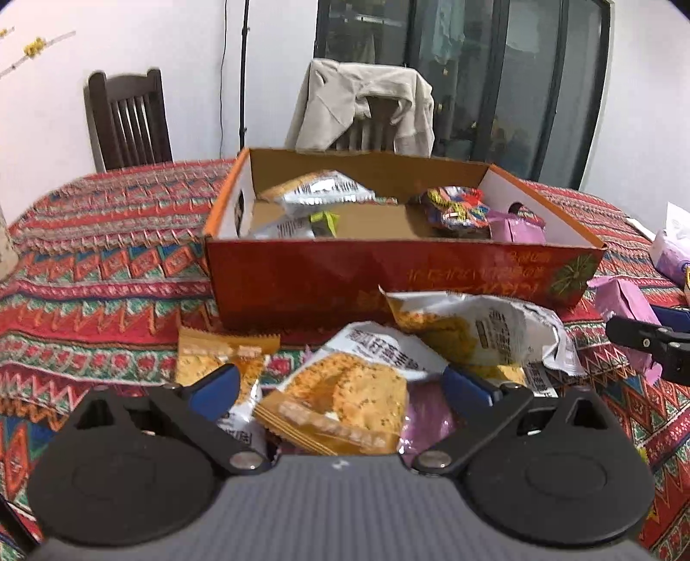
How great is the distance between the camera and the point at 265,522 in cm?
4.1

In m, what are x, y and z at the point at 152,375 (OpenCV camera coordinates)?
(-0.115, 0.053, 0.167)

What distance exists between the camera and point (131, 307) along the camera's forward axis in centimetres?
21.1

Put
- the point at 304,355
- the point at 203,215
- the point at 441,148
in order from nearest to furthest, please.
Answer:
1. the point at 304,355
2. the point at 203,215
3. the point at 441,148

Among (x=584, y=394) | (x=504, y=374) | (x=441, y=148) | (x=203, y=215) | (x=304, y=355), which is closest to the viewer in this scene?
(x=584, y=394)

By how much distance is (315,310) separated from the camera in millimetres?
203

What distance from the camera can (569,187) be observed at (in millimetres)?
2278

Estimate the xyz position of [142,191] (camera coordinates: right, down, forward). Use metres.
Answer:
(-0.297, -0.143, 0.403)

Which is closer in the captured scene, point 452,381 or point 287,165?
point 452,381

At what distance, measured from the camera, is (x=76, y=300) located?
0.678 feet

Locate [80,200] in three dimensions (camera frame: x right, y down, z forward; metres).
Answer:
(-0.423, -0.141, 0.381)

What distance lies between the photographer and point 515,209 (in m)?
0.34

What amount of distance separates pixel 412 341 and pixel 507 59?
2398 mm

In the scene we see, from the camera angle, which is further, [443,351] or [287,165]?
[287,165]

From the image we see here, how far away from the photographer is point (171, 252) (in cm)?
27.6

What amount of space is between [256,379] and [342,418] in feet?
0.20

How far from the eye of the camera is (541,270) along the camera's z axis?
8.47 inches

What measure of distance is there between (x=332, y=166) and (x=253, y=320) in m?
0.24

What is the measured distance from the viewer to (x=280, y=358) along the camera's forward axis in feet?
0.63

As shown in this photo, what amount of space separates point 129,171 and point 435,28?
2367 millimetres

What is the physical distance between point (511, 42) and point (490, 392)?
8.137 feet

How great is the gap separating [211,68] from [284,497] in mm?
1693

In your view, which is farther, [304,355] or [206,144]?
[206,144]
